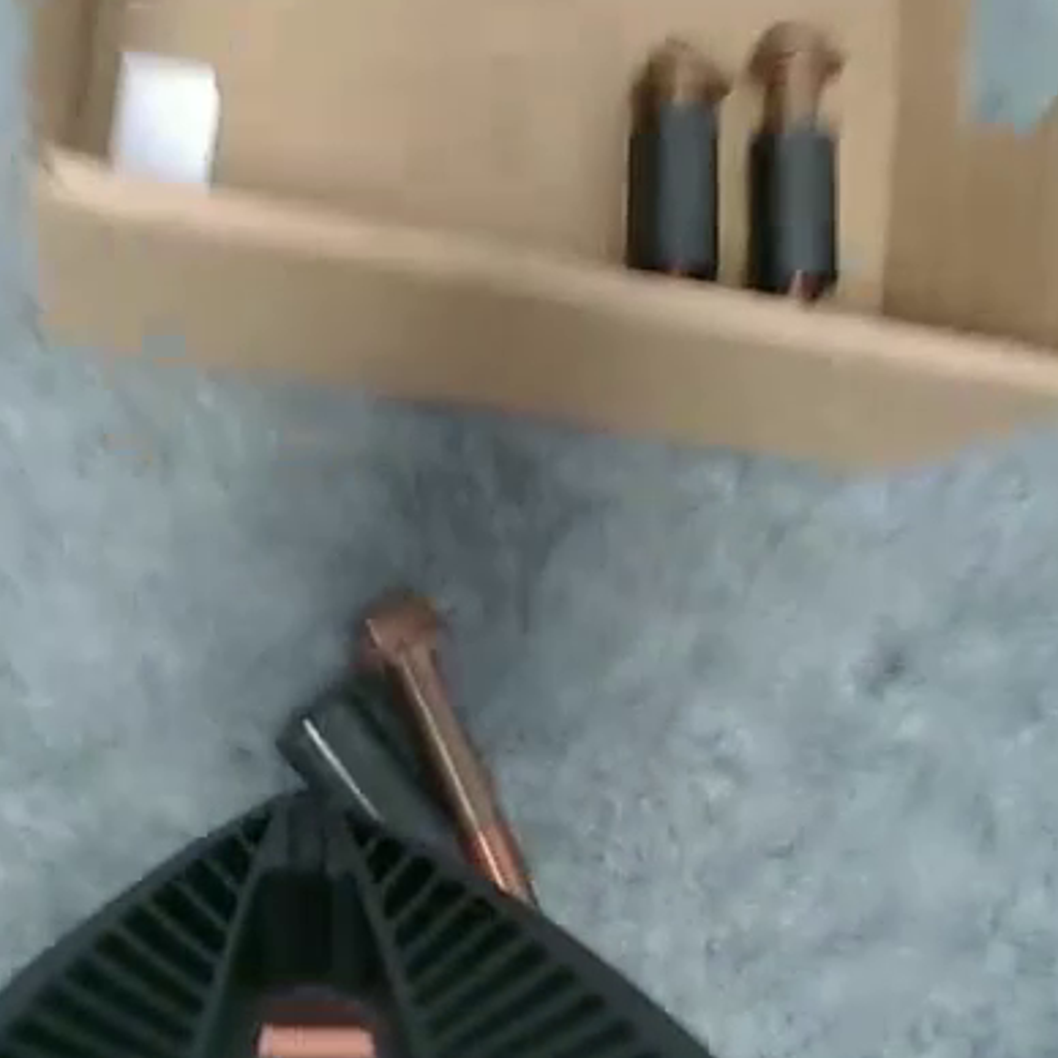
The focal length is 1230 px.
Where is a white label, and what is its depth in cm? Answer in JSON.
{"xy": [164, 115], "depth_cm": 23.8}
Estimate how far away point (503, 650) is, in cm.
25.0
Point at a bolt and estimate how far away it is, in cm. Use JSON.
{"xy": [437, 743], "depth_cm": 23.4}
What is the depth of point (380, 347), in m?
0.21
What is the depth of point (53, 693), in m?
0.23
